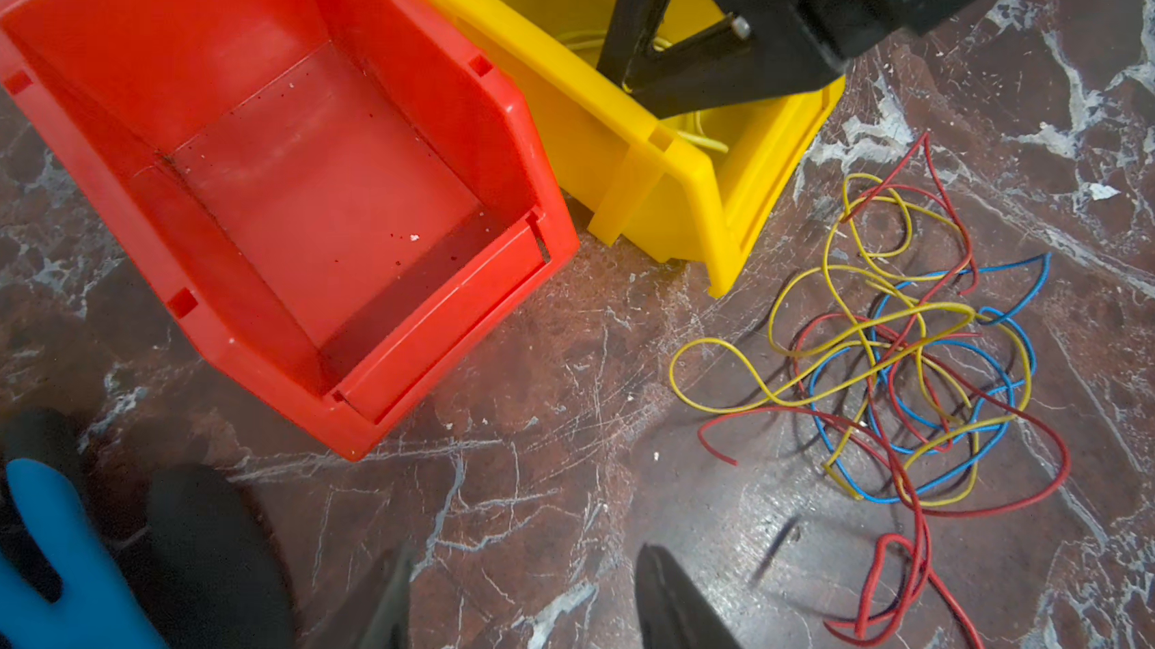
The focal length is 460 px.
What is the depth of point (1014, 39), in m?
0.270
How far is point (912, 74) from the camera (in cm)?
26.0
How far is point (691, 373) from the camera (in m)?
0.212
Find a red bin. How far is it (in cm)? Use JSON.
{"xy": [299, 147], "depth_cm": 22.6}
